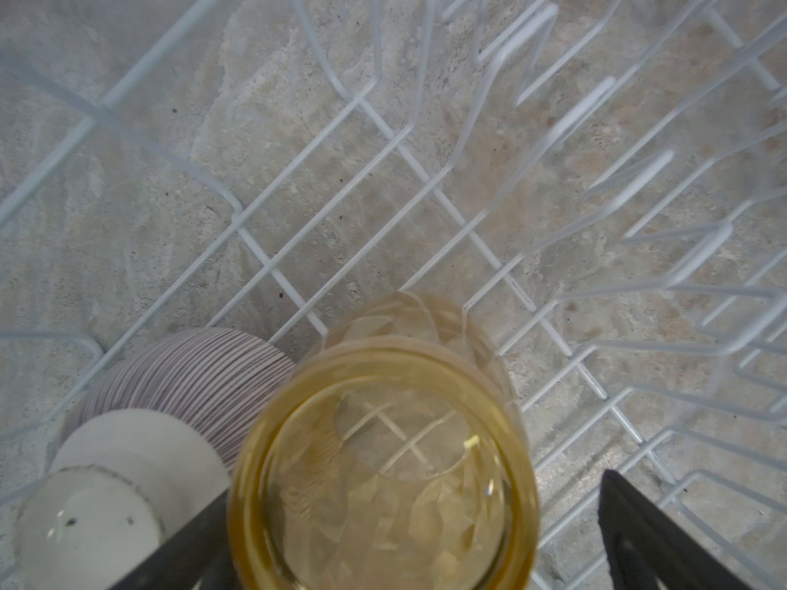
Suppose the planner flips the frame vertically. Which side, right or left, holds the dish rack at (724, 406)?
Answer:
right
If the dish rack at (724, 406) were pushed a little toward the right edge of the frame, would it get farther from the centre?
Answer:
yes
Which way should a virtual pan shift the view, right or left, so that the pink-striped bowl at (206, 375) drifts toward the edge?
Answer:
right
